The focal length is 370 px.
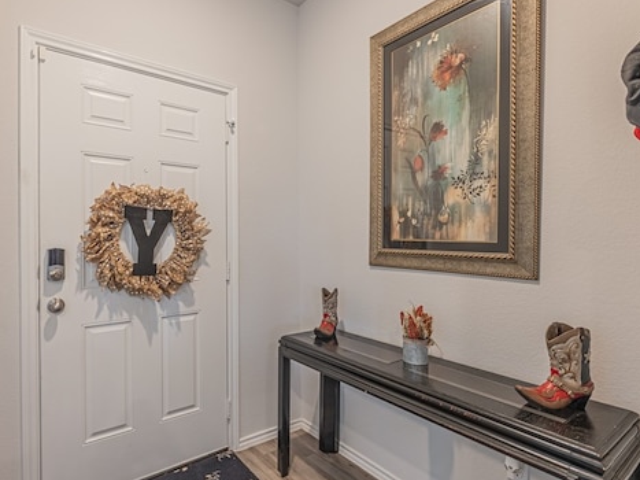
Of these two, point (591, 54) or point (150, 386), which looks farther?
point (150, 386)

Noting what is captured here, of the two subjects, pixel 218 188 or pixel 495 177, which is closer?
pixel 495 177

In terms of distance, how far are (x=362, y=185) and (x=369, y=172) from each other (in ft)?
0.28

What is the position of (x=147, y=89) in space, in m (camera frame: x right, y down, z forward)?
(-0.91, -0.79, 1.84)

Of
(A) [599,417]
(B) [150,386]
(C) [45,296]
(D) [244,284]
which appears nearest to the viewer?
(A) [599,417]

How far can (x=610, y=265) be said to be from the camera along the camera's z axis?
133cm

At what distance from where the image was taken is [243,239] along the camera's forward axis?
7.28ft

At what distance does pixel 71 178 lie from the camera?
5.22 ft

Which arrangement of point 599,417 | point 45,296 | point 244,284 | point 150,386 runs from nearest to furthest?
point 599,417 → point 45,296 → point 150,386 → point 244,284

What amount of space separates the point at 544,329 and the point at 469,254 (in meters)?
0.38

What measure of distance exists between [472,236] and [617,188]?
0.48 meters

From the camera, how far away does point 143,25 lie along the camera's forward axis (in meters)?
1.84

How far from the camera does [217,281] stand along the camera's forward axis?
2.11 metres

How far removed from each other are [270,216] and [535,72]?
1.49 metres

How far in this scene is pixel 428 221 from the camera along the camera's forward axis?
5.90ft

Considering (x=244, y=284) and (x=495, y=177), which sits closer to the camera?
(x=495, y=177)

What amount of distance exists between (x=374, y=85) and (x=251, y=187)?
0.90m

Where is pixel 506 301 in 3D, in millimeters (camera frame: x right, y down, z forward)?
(725, 244, 1563)

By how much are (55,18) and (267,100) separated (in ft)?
3.87

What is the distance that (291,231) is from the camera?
247 centimetres

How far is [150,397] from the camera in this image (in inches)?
72.4

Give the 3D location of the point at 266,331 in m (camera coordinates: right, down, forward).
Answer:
(-0.36, 0.59, 2.33)

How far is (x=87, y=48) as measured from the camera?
1.64m
